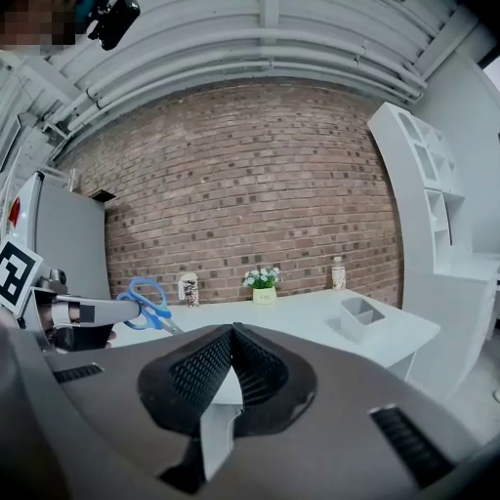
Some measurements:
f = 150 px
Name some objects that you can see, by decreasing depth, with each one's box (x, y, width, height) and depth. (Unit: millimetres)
potted white flower: [243, 268, 37, 37], 707 mm
clear plastic bottle: [332, 257, 14, 33], 695 mm
white divided box: [341, 298, 44, 45], 312 mm

